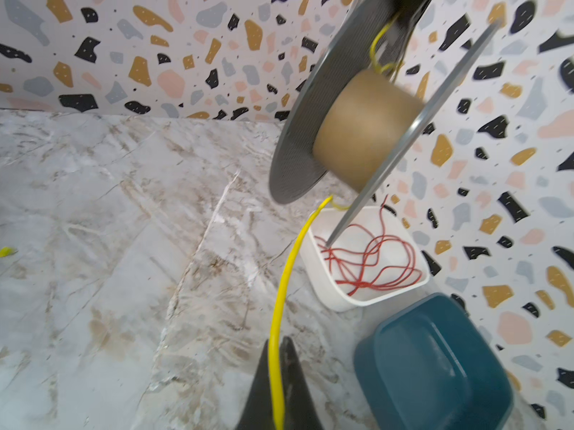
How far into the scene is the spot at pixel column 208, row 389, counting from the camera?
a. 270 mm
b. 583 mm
a. 270 mm
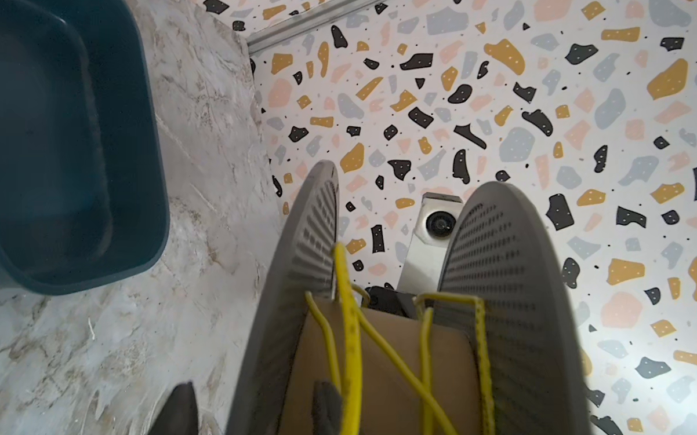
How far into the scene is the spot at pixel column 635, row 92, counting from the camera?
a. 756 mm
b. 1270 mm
a. 756 mm
